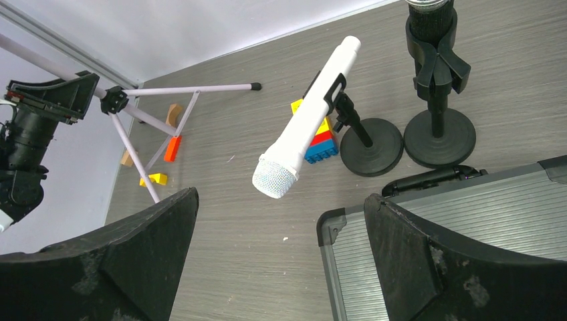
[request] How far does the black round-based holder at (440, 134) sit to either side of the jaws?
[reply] 25.3 cm to the right, more or less.
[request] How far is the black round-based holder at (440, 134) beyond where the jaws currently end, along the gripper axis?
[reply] Approx. 24.9 cm.
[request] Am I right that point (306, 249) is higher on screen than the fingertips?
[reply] No.
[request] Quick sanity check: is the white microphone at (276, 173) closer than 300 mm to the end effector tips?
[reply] Yes
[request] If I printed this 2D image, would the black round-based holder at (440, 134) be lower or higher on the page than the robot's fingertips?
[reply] In the 2D image, the black round-based holder at (440, 134) appears higher than the robot's fingertips.
